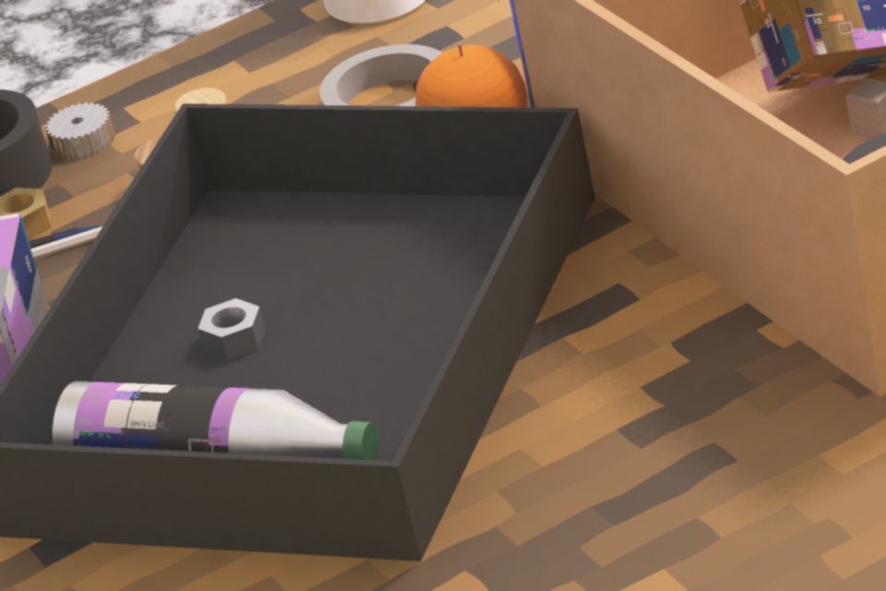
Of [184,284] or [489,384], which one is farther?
[184,284]

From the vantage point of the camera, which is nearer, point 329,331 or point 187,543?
point 187,543

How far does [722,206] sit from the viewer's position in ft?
8.041

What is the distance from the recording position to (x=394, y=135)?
2.636 metres

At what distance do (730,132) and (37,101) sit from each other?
6.925ft

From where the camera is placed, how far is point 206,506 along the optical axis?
7.706ft

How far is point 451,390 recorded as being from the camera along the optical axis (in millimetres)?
2362

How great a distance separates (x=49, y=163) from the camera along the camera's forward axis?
2.785m

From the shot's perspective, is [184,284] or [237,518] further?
[184,284]

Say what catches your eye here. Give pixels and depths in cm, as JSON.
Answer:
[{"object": "gear", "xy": [80, 131], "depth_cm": 279.0}, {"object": "block", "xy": [868, 108], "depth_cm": 259.8}]

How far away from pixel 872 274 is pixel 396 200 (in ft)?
1.495

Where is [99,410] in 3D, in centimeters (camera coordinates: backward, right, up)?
(-240.3, -22.1, -7.4)

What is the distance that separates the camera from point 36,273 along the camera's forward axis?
2.619 m

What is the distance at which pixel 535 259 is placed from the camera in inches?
98.66

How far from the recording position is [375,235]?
262.8cm

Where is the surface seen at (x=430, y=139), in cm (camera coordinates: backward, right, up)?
(-262.9, -0.9, 11.0)

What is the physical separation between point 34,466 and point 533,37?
0.487 m

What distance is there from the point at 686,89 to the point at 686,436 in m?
0.228
